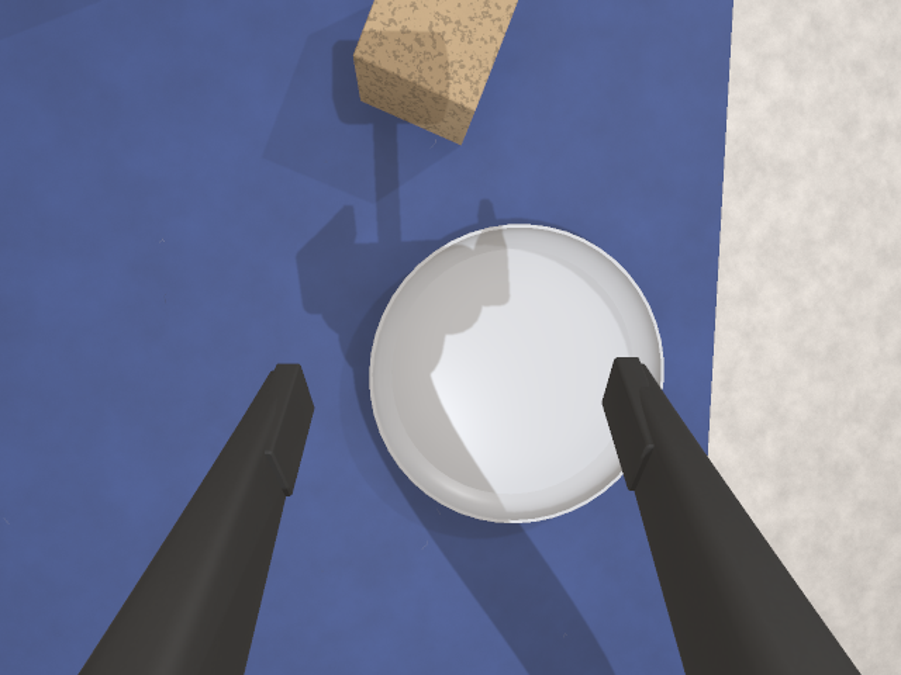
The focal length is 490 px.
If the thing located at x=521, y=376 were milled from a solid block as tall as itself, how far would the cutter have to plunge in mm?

18

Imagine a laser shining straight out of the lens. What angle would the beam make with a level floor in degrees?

83

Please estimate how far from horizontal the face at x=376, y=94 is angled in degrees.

90

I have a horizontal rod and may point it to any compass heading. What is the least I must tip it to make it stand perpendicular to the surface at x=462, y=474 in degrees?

89

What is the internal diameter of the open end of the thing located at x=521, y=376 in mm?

228

